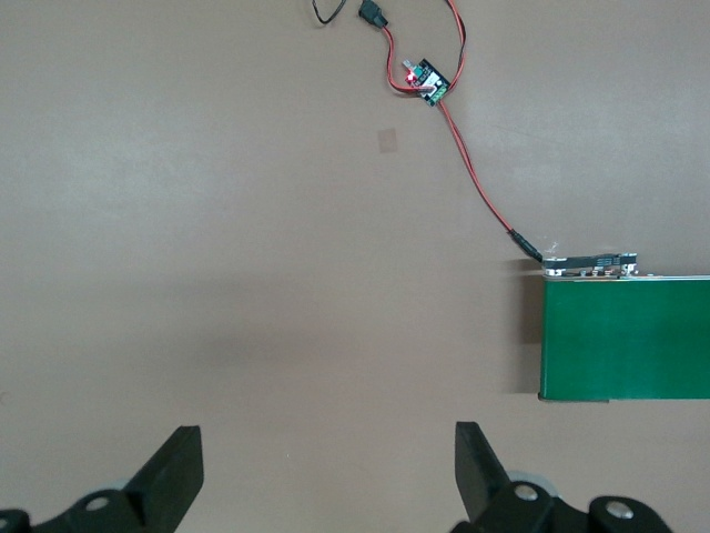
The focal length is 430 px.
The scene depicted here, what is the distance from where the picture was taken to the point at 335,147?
56.3cm

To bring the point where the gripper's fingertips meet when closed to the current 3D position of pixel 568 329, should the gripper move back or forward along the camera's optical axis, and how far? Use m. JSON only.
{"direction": "forward", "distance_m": 0.348}

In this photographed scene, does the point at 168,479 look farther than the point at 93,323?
No

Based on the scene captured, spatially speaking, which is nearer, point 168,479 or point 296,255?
point 168,479

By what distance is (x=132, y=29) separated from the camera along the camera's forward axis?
554 mm

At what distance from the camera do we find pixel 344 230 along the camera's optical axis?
579 mm

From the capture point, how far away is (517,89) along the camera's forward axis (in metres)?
0.54

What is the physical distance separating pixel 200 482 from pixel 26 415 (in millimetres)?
689

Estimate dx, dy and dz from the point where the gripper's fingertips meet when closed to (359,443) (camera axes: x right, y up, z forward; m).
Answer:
(0.013, -0.188, 0.459)

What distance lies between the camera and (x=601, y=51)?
52.3 cm

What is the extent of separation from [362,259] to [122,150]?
14.09 inches

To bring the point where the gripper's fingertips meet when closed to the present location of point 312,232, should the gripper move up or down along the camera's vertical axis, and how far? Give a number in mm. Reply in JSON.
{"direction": "up", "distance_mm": 115}

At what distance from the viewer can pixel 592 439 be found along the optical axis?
601 mm

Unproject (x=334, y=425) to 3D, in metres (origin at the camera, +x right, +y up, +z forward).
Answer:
(-0.035, -0.224, 0.622)

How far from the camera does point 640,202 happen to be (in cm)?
54.9

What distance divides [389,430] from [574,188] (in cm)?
41.4

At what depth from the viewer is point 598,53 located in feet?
1.72

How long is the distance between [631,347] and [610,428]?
16.0cm

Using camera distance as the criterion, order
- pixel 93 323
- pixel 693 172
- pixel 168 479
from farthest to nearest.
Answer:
pixel 93 323, pixel 693 172, pixel 168 479

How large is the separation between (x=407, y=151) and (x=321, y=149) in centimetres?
11.3

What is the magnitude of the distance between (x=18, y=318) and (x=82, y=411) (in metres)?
0.17

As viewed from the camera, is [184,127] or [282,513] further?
[282,513]

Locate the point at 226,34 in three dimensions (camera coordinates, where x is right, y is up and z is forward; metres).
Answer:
(-0.169, 0.304, 0.548)

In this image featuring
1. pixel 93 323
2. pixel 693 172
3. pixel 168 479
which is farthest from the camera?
pixel 93 323

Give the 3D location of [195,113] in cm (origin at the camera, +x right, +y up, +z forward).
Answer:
(-21.6, 20.9, 56.7)

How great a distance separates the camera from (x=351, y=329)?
59.9 centimetres

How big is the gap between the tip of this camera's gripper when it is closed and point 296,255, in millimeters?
439
